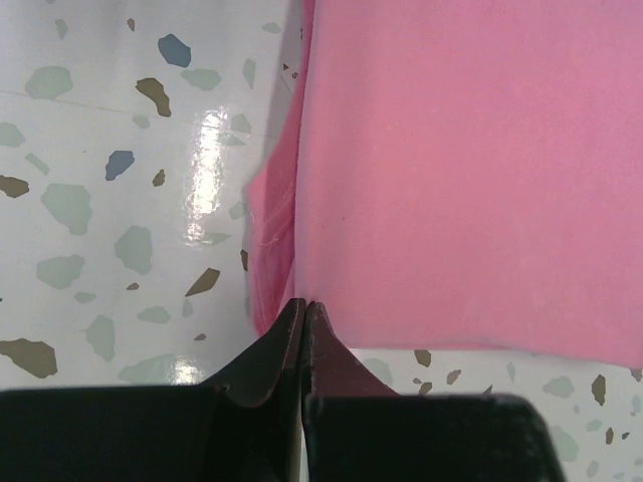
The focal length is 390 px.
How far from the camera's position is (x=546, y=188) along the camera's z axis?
207mm

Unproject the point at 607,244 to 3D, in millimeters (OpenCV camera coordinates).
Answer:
(157, 0, 217)

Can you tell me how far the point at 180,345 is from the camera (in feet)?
0.597

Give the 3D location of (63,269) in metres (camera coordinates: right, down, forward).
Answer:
(-0.115, 0.011, 0.169)

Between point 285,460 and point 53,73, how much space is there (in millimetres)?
182

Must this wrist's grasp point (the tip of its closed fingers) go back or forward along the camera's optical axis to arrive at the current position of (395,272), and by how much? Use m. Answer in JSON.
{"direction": "forward", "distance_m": 0.045}

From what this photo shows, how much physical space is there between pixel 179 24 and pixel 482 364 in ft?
0.759

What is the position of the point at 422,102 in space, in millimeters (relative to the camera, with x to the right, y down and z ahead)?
(46, -69, 189)

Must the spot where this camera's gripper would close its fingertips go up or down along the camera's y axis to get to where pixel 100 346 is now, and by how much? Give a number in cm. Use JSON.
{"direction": "down", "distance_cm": 2.2}

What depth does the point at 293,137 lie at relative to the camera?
0.617 ft

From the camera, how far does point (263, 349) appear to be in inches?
3.74

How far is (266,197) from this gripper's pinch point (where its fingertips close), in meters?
0.064

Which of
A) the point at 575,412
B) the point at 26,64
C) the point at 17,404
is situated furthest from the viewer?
the point at 575,412

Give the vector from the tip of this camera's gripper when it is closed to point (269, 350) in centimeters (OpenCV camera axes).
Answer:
(-0.6, 0.1, -5.4)

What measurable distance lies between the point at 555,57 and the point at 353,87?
11.0 centimetres

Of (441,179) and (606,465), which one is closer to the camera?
(441,179)

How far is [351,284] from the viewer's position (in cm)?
19.0

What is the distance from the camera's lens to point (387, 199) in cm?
19.0

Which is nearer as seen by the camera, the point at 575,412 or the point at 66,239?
the point at 66,239

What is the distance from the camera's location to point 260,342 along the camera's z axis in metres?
0.100

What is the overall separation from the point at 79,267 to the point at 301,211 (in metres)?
0.101

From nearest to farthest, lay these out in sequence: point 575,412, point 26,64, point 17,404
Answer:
point 17,404
point 26,64
point 575,412

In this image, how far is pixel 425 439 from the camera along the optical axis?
0.031 metres

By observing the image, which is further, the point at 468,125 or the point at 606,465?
the point at 606,465

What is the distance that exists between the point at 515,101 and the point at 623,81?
0.219ft

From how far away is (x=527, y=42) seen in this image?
0.198 meters

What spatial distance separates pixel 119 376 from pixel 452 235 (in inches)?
6.77
